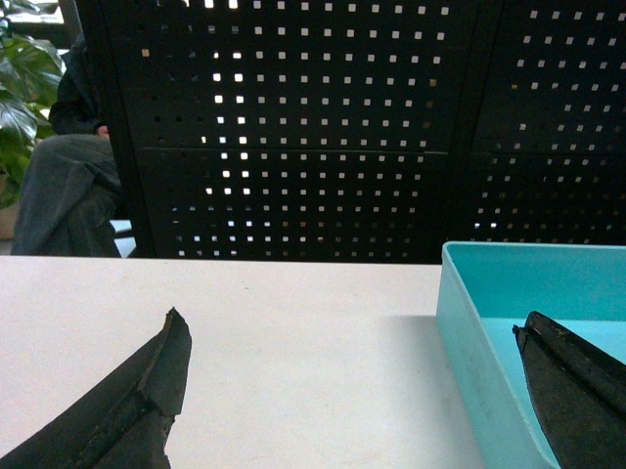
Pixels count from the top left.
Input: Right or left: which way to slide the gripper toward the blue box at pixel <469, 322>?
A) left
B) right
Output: B
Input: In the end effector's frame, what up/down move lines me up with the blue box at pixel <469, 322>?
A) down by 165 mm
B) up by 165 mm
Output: A
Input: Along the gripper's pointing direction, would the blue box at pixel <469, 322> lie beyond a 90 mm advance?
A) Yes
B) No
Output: A
